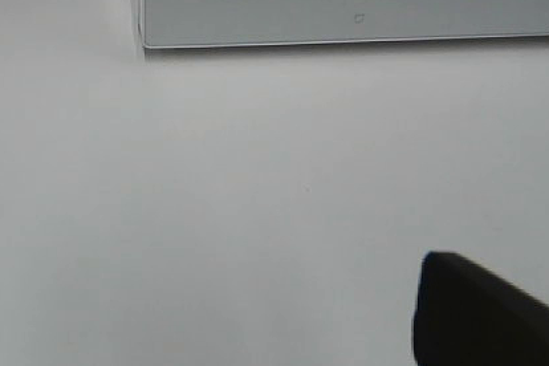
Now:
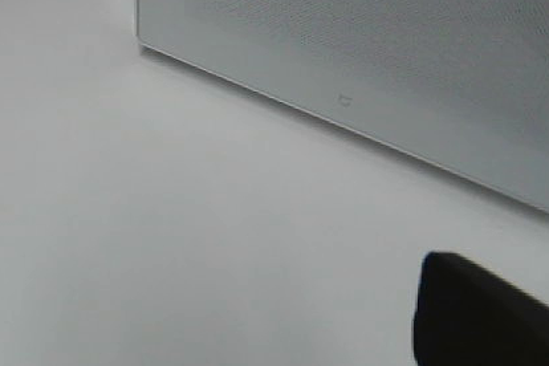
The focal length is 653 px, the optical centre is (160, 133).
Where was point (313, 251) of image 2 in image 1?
[313, 251]
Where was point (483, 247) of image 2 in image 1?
[482, 247]
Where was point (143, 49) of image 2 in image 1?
[148, 50]
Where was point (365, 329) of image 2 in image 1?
[365, 330]
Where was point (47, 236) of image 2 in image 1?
[45, 237]
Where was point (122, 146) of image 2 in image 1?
[121, 146]
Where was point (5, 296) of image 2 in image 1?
[4, 297]
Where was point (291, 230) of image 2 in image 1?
[290, 230]
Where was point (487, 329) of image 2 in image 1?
on the gripper
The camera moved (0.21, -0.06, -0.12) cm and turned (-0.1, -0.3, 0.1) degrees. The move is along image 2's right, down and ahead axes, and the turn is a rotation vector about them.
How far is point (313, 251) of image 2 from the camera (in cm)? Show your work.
In image 1: (313, 251)
Lens distortion: small
With the camera's turn undone = (313, 251) rotated by (0.1, 0.3, -0.1) degrees = (317, 250)
Shift in x = 317 - 313 = 4 px, too small to triangulate
Depth ≈ 41.5 cm
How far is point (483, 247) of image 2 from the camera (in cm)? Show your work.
In image 1: (482, 247)
Lens distortion: small
With the camera's turn undone = (482, 247) rotated by (0.1, 0.3, -0.1) degrees = (486, 246)
Shift in x = 486 - 483 = 3 px, too small to triangulate
Depth ≈ 41.8 cm
